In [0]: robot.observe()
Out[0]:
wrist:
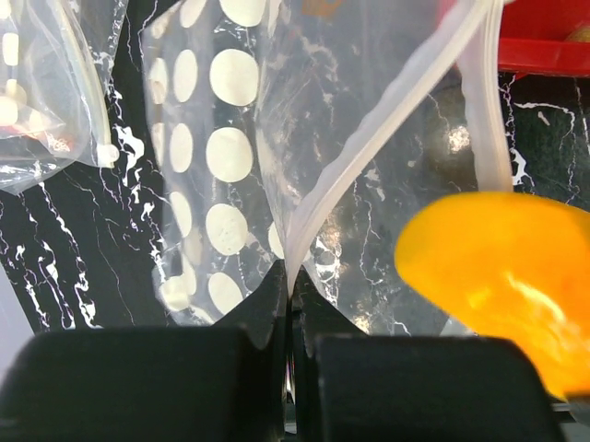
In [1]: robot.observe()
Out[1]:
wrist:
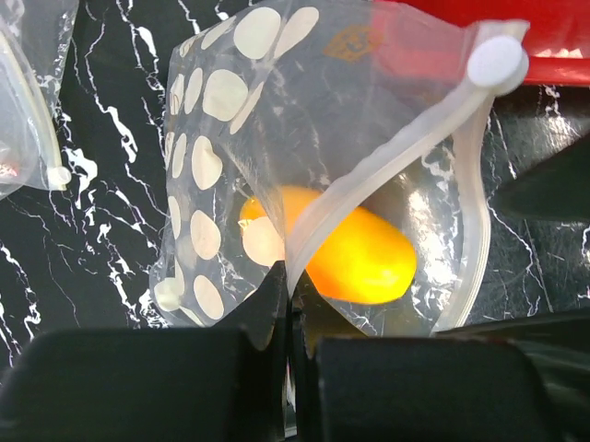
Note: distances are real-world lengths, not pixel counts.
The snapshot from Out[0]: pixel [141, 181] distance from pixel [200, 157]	7.6 cm
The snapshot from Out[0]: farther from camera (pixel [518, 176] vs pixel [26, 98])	pixel [26, 98]
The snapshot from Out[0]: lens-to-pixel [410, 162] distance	27.3 cm
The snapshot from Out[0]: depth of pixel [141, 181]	34.5 cm
